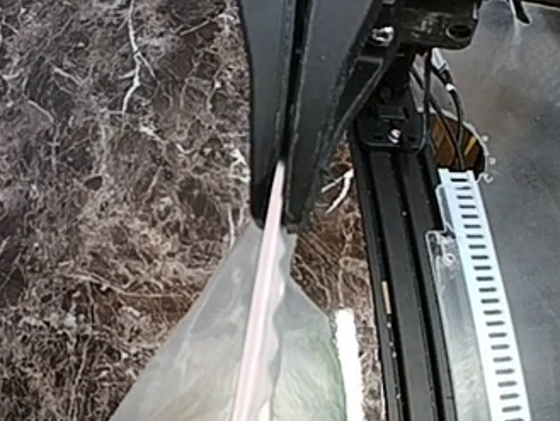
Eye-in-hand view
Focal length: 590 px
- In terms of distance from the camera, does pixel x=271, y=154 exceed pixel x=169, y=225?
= no
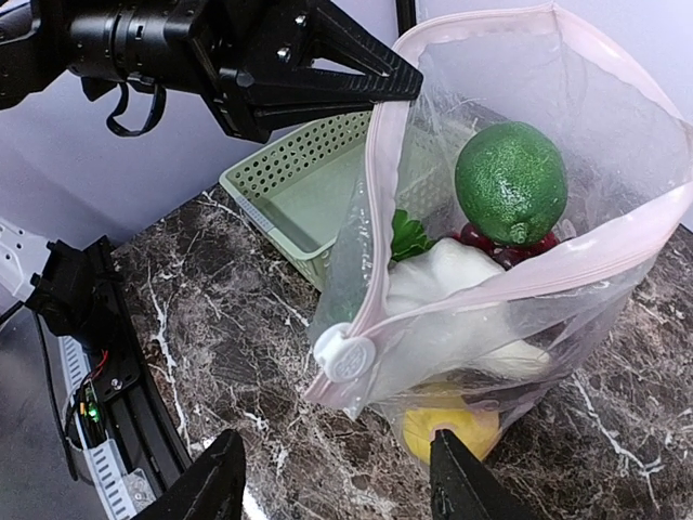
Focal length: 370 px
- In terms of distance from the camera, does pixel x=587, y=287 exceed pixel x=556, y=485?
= no
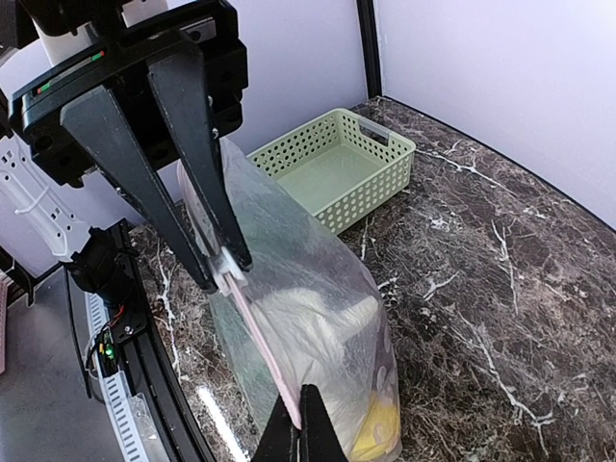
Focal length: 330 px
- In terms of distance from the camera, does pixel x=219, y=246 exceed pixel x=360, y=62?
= no
